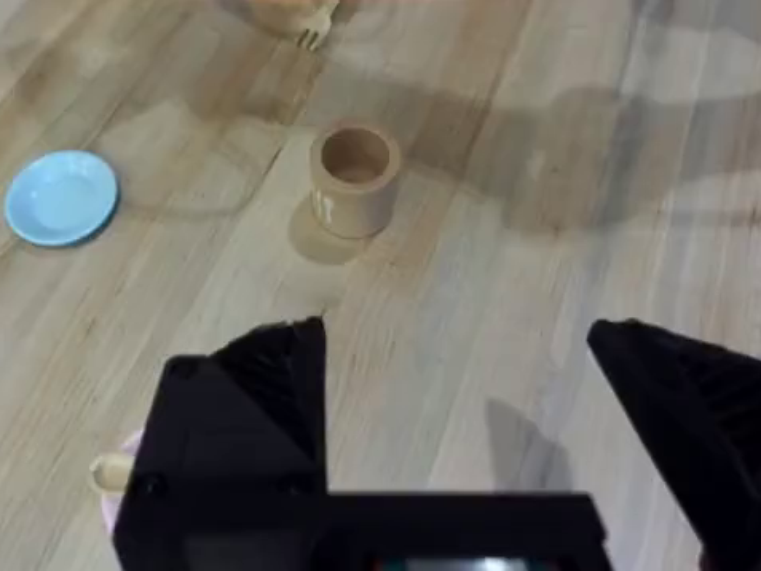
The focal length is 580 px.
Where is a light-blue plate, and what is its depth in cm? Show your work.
Location: (64, 190)
Endpoints: (5, 198), (117, 198)
Span in the image = 117 - 5 = 112 px
Real span ≈ 8.0 cm
Distance = focal length * real span / span in the image = 580 * 8.0 / 112 = 41.4 cm
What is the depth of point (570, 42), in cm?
48.1
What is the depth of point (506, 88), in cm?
46.2
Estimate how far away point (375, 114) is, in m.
0.454
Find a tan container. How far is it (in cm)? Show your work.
Location: (354, 153)
Endpoints: (355, 122), (355, 238)
Span in the image = 238 - 122 = 116 px
Real span ≈ 7.7 cm
Distance = focal length * real span / span in the image = 580 * 7.7 / 116 = 38.5 cm
